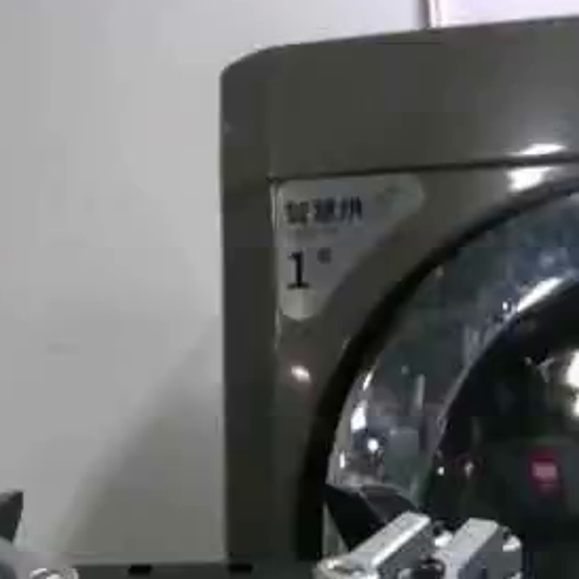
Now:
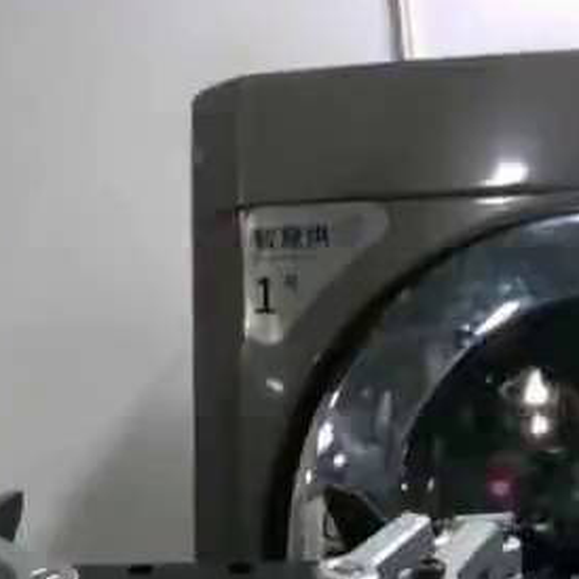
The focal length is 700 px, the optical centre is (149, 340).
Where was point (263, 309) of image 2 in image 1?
[296, 284]
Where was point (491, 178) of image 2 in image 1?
[532, 147]
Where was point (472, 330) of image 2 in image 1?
[511, 306]
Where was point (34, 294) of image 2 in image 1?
[57, 281]
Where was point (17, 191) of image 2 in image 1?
[40, 177]
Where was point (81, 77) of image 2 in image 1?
[103, 61]
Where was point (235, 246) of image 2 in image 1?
[266, 220]
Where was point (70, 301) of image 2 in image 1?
[93, 287]
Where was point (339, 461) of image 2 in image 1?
[372, 446]
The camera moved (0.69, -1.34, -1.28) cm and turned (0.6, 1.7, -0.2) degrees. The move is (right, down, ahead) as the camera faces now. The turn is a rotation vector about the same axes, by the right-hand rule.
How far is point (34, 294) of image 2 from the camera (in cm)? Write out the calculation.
In image 1: (57, 281)
Lens distortion: small
Corrected for the turn = (57, 281) rotated by (-0.6, -1.7, 0.2) degrees = (36, 288)
Disparity in y = 288 - 294 = -6 px, too small to triangulate
Depth ≈ 154.5 cm
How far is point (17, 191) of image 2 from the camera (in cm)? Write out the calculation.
In image 1: (40, 177)
Lens distortion: small
Corrected for the turn = (40, 177) rotated by (-0.6, -1.7, 0.2) degrees = (19, 183)
Disparity in y = 183 - 191 = -8 px, too small to triangulate
Depth ≈ 161.9 cm
